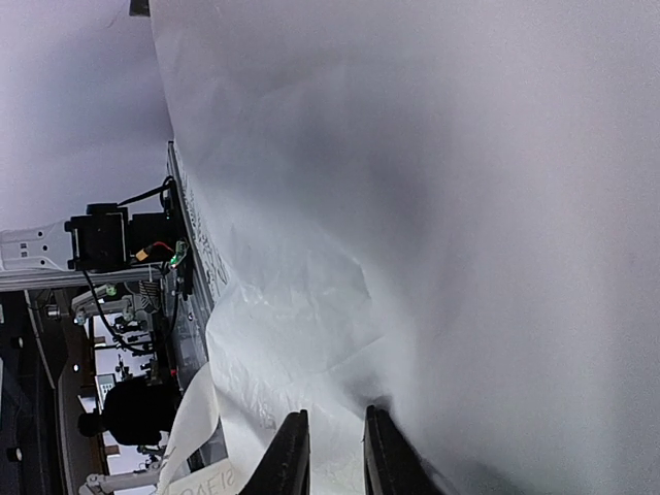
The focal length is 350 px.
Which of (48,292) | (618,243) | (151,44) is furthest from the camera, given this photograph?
(48,292)

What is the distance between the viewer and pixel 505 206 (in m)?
0.063

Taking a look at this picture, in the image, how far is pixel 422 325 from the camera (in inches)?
3.21

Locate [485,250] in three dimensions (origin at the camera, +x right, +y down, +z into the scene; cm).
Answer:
(3.1, 0.1, 6.7)

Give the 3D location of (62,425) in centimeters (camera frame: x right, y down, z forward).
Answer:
(-295.9, 197.4, 271.5)

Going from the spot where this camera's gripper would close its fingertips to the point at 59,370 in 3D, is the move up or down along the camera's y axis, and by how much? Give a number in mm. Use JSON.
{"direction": "down", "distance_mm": 327}

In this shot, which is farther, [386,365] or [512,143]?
[386,365]

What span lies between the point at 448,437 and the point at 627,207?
0.062 m

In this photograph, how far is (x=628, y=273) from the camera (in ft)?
0.145

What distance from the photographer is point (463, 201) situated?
0.071m

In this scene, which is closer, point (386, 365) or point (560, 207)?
point (560, 207)

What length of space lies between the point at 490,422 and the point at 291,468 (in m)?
0.045

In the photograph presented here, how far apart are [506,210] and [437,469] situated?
6.5 cm

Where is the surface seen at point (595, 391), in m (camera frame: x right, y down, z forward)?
(0.048, 0.027, 0.048)

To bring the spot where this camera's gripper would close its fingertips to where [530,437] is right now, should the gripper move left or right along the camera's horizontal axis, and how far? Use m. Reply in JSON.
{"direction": "right", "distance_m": 0.040}

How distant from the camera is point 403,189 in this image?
84 millimetres

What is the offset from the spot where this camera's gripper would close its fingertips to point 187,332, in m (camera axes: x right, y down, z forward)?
(-0.206, 0.070, 0.365)

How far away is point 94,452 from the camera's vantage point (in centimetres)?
263.3

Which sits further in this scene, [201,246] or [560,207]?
[201,246]

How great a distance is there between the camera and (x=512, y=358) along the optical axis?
6.2 cm

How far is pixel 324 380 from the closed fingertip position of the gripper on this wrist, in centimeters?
2.2

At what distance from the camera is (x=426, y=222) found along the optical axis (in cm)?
7.9

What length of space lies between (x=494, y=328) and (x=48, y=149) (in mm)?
699

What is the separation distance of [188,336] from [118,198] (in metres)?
0.340

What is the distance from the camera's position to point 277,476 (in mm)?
62

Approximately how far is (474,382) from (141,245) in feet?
1.448

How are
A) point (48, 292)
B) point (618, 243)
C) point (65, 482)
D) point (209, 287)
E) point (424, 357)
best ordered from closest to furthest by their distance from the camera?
point (618, 243) < point (424, 357) < point (209, 287) < point (48, 292) < point (65, 482)
